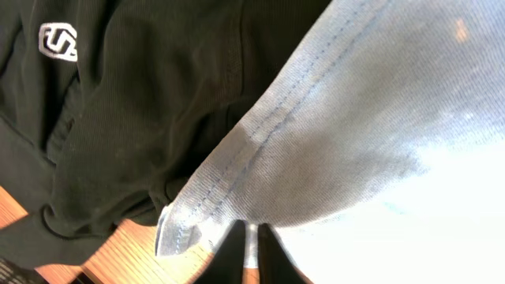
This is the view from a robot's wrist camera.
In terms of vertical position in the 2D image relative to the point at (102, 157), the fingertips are further down.
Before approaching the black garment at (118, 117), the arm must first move 7.1 centimeters to the left and 2.5 centimeters up.
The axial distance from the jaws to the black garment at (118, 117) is 5.6 centimeters.
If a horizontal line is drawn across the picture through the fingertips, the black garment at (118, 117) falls above it.
